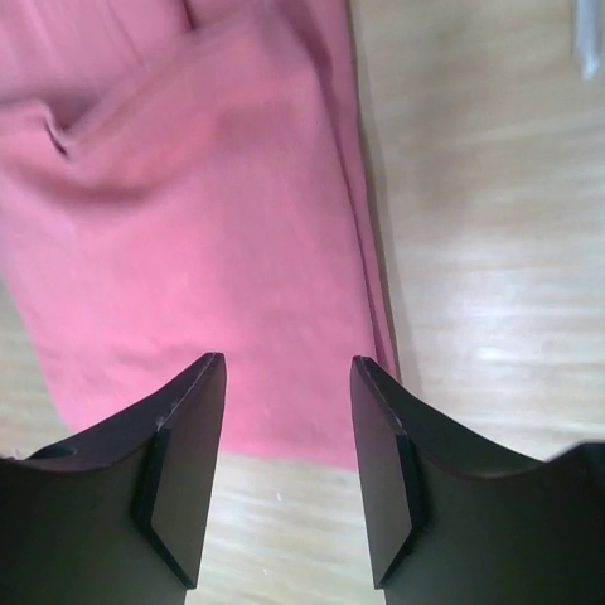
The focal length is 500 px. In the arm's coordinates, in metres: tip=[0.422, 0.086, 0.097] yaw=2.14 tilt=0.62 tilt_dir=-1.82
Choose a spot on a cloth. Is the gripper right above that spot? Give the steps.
Cloth: pixel (154, 156)
Going straight down, the gripper lands at: (368, 273)
Gap right in the picture: about -0.109 m
Gap up in the picture: about 0.041 m
Picture right, in the arm's axes = (cos(yaw), sin(yaw)) = (cos(2.14), sin(2.14)) = (-0.539, 0.842)
Picture up, in the arm's axes = (-sin(yaw), cos(yaw)) = (-0.842, -0.539)
Move = gap right * picture right + gap up * picture up = -0.109 * (-0.539, 0.842) + 0.041 * (-0.842, -0.539) = (0.024, -0.114) m
Target = tip + move = (0.422, 0.086) + (0.024, -0.114) = (0.446, -0.028) m
Distance to move = sqrt(0.024^2 + (-0.114)^2) = 0.116 m
Lined up (within 0.02 m)? 0.116 >= 0.02, so no
